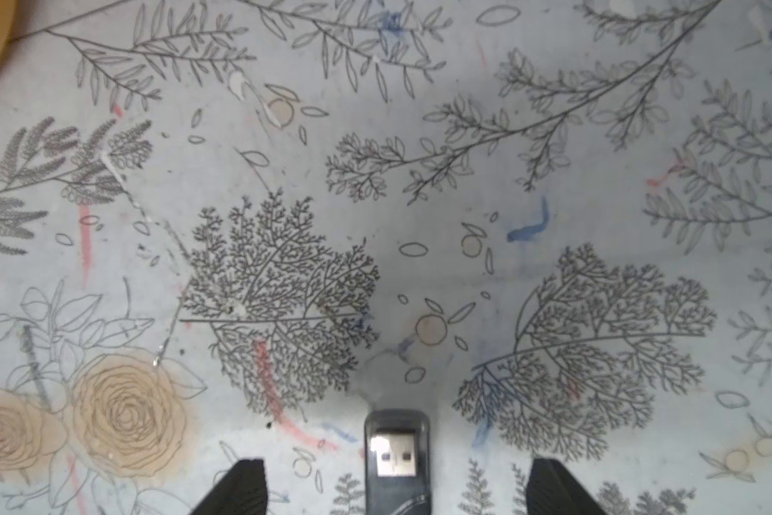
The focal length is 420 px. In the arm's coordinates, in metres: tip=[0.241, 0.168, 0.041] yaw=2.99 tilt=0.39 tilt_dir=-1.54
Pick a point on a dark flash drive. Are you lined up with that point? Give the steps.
Dark flash drive: at (396, 428)
Spot straight below the gripper: (405, 425)
Offset right in the image ≈ -0.003 m
Offset up in the image ≈ -0.001 m
Image right, in the arm's axes = (cos(yaw), sin(yaw)) = (cos(2.99), sin(2.99)) = (-0.989, 0.151)
Image up, in the arm's axes = (-sin(yaw), cos(yaw)) = (-0.151, -0.989)
Move = offset right × image right + offset up × image up = -0.003 × (-0.989, 0.151) + (-0.001) × (-0.151, -0.989) = (0.003, 0.001) m
Target = tip + move = (0.241, 0.168) + (0.003, 0.001) = (0.244, 0.169) m
Length of the move = √(0.003² + 0.001²) = 0.003 m
Lined up (within 0.02 m)? 0.003 < 0.02, so yes
